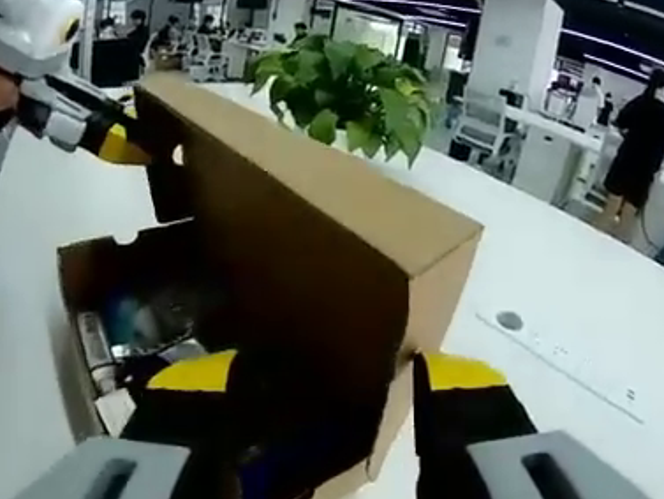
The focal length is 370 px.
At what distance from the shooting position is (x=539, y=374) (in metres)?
0.376

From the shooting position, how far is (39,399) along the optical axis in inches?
9.32

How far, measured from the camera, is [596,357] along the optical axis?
1.318ft

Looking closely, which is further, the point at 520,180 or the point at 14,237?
the point at 520,180

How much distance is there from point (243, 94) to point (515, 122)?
2613 mm

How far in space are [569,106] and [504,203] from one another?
500.0 cm

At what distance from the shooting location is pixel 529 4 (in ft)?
12.961

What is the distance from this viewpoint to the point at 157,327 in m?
0.305

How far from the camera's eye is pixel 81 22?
0.213 meters

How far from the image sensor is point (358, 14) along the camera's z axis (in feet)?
17.598

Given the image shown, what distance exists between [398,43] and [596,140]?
4043 mm

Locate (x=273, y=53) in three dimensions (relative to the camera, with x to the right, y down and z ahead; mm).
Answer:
(-113, -376, 640)

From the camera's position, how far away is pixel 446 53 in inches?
210.24

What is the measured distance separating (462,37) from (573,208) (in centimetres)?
389.5

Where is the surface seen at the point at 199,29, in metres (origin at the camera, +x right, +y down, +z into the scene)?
(-2.384, -3.856, 5.461)

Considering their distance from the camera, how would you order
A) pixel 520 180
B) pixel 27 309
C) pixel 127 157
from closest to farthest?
1. pixel 127 157
2. pixel 27 309
3. pixel 520 180

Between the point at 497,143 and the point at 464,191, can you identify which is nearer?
the point at 464,191

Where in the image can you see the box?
(289,288)
